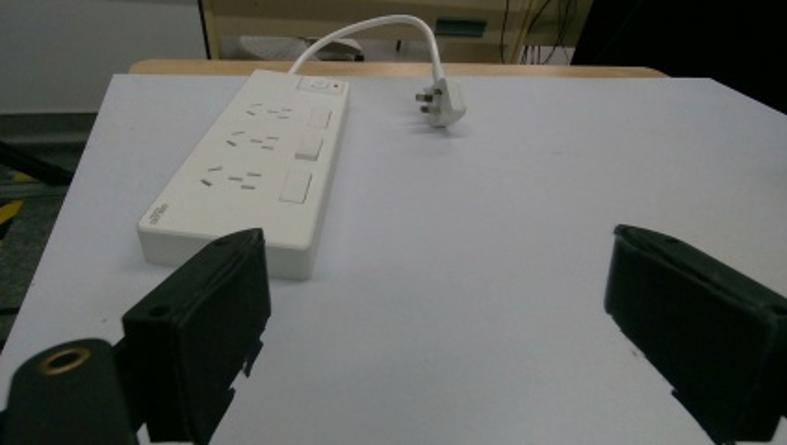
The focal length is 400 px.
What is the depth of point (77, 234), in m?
0.222
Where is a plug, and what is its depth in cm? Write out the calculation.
Position in the image: (444, 97)
Opposite edges: (432, 86), (456, 121)
Size in pixels = √((456 − 432)² + (121 − 86)²) = 42 px
True size ≈ 3.8 cm
Distance from the camera = focal length × true size ÷ size in pixels = 400 × 3.8 ÷ 42 = 36.2 cm
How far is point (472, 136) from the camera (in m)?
0.376
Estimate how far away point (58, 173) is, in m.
1.106
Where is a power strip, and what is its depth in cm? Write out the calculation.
Position in the image: (249, 182)
Opposite edges: (187, 159), (329, 188)
Size in pixels = √((329 − 187)² + (188 − 159)²) = 145 px
True size ≈ 8.9 cm
Distance from the camera = focal length × true size ÷ size in pixels = 400 × 8.9 ÷ 145 = 24.6 cm
